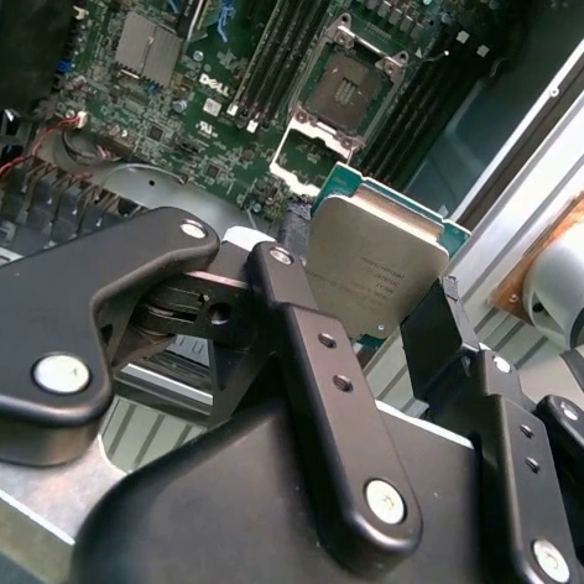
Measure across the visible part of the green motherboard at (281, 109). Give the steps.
Actual span ≈ 34.7 cm
Edges: (55, 109), (450, 109)
Span in pixels = 450 - 55 = 395 px
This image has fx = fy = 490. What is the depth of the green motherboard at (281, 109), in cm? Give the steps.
Distance = focal length × actual span / span in pixels = 490 × 34.7 / 395 = 43.0 cm
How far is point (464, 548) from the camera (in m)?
0.071
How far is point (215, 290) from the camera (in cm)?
10.1
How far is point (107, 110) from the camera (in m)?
0.427
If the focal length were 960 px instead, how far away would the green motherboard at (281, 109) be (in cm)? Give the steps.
Distance = focal length × actual span / span in pixels = 960 × 34.7 / 395 = 84.3 cm
